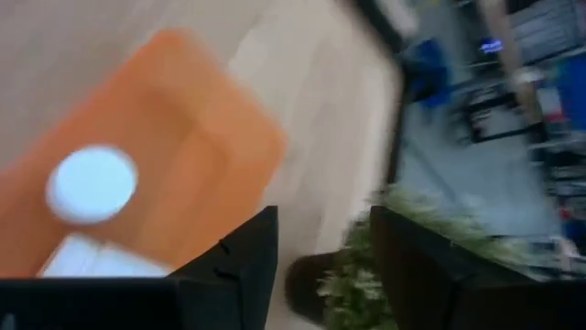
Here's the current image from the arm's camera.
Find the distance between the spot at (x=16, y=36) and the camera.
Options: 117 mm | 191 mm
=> 191 mm
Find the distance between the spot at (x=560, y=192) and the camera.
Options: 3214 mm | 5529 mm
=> 3214 mm
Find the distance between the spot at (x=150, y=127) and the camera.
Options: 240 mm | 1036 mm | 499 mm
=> 240 mm
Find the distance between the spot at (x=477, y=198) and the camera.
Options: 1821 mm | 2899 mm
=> 2899 mm
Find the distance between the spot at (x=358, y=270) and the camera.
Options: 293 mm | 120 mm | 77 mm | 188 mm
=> 188 mm
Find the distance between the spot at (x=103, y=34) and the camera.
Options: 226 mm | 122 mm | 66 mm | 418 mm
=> 226 mm
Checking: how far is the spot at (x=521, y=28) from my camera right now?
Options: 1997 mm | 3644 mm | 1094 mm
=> 1997 mm
